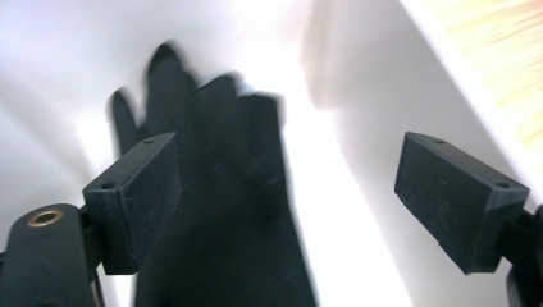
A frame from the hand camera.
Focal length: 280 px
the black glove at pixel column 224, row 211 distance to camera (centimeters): 21.1
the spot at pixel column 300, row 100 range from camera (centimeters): 27.5
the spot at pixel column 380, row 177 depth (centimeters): 23.6
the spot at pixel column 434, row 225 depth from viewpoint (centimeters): 8.3
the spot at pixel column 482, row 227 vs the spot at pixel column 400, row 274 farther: spot at pixel column 400, row 274
